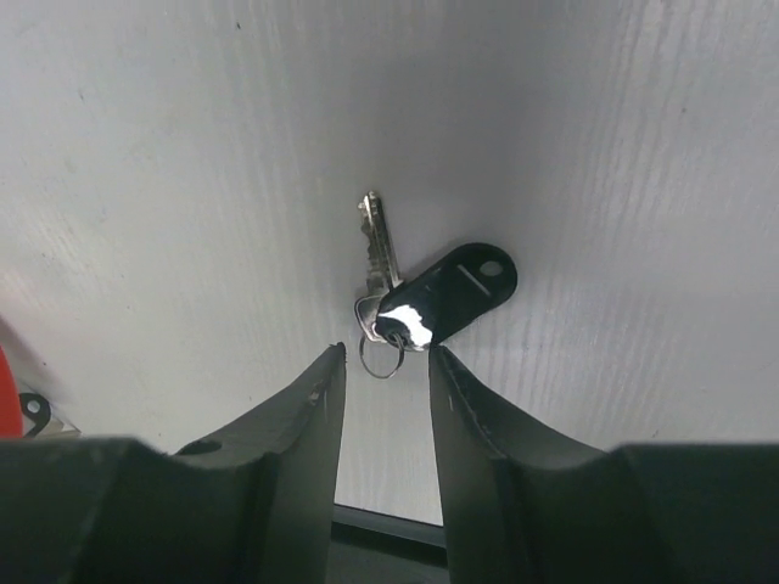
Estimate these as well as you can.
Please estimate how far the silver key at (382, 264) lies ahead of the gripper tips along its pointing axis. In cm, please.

1.7 centimetres

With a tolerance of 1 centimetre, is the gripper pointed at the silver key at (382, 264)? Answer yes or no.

No

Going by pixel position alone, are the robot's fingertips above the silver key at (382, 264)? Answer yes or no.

No

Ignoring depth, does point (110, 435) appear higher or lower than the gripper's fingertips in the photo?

Lower

